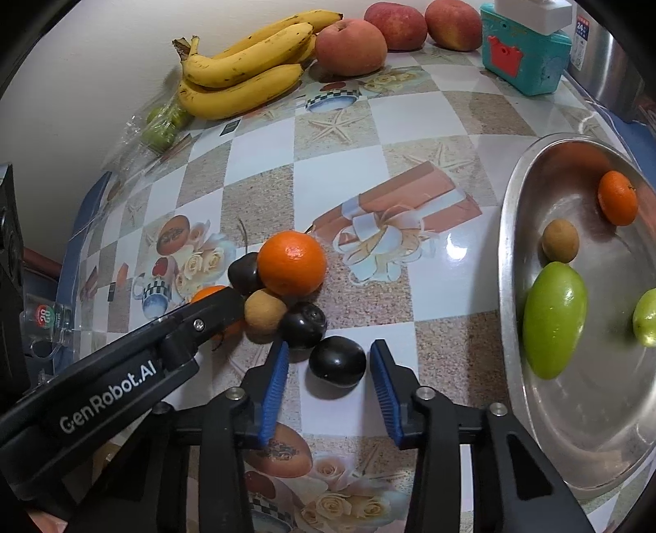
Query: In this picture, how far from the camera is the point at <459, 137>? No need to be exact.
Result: 14 centimetres
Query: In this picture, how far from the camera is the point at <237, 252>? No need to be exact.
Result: 17 centimetres
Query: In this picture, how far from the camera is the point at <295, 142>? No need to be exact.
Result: 18 centimetres
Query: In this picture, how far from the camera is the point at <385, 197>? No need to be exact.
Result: 15 centimetres
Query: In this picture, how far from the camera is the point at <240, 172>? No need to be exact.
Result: 19 centimetres
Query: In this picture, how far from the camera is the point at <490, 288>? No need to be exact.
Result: 12 centimetres
